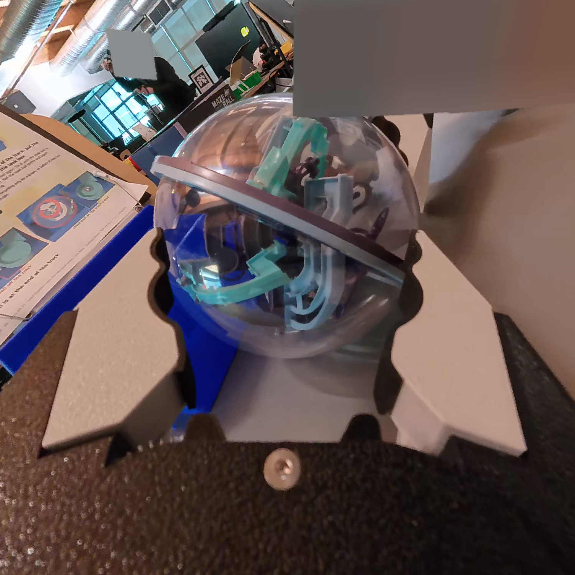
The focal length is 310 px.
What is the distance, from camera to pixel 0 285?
0.328 metres

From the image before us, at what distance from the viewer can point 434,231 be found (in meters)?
0.240

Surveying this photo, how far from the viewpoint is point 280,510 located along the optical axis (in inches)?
1.93

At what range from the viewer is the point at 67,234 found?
15.02 inches

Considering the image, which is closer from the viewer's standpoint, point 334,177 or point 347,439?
point 347,439

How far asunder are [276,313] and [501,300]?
0.133m

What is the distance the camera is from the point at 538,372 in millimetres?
73

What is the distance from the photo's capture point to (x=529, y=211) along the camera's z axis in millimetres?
205

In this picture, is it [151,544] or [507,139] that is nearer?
[151,544]

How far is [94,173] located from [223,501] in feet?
1.681

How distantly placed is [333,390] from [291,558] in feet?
0.520

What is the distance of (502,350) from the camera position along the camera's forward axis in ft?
0.255

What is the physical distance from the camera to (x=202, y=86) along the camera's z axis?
12.987 feet

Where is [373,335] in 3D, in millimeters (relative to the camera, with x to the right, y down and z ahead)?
(57, 30, 209)

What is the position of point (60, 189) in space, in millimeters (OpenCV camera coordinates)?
(-307, -135, 405)

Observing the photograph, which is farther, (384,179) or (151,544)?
(384,179)

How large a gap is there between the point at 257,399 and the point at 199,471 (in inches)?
7.12

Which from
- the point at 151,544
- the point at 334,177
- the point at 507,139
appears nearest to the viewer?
the point at 151,544

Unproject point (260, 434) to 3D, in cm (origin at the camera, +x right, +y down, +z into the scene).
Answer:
(-1.7, 9.2, 20.7)

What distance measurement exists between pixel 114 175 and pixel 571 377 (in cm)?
54.0

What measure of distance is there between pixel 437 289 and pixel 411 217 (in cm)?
5.3

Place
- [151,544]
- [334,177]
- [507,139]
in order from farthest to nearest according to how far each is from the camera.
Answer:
[507,139], [334,177], [151,544]

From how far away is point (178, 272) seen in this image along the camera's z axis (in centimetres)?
14.1
